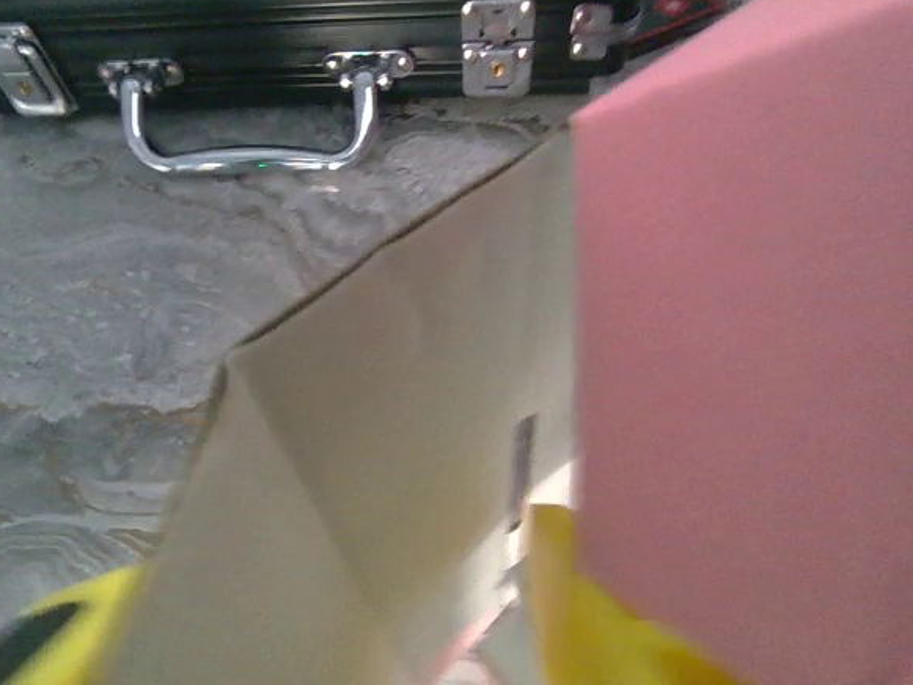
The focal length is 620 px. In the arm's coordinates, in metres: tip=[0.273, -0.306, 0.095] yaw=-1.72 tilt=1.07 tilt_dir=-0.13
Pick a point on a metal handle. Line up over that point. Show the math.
Metal handle: pixel (132, 80)
Going straight down, the gripper lands at: (434, 620)
Gap right in the picture ≈ -0.119 m
Gap up in the picture ≈ 0.190 m
Picture right, in the arm's axes = (cos(yaw), sin(yaw)) = (cos(-1.72), sin(-1.72)) = (-0.149, -0.989)
Picture up, in the arm's axes = (-sin(yaw), cos(yaw)) = (0.989, -0.149)
Move = gap right × picture right + gap up × picture up = -0.119 × (-0.149, -0.989) + 0.190 × (0.989, -0.149) = (0.206, 0.089) m
New position = tip + move = (0.273, -0.306) + (0.206, 0.089) = (0.479, -0.217) m
Length of the move = √(0.206² + 0.089²) = 0.224 m
Lined up already (within 0.02 m)? 0.224 ≥ 0.02, so no
